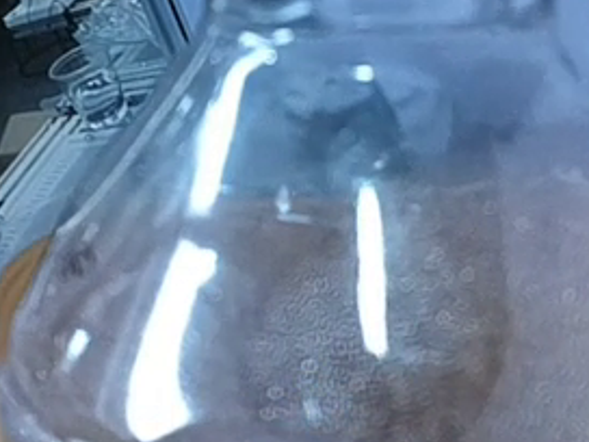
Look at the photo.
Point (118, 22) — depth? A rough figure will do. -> I'd say 42in.
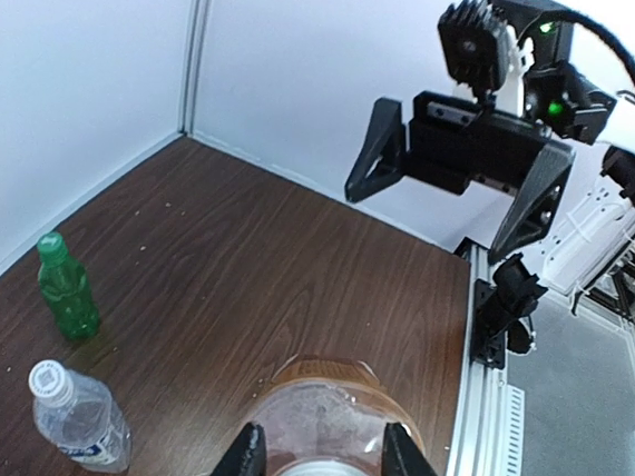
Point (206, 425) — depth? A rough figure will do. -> I'd say 15in.
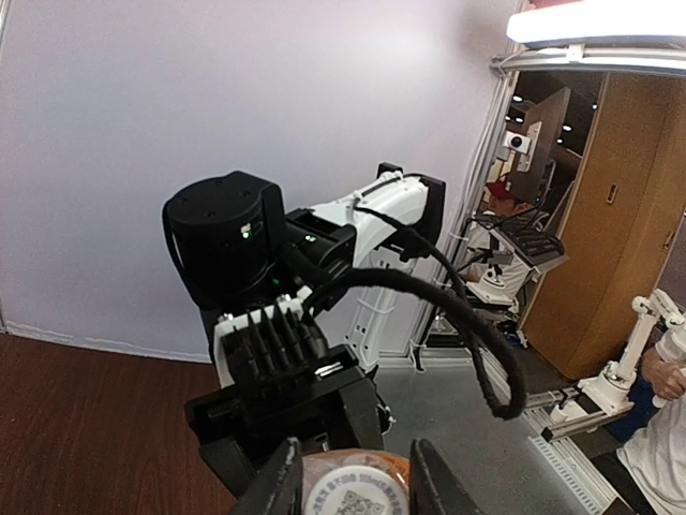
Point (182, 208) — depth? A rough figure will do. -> I'd say 7in.
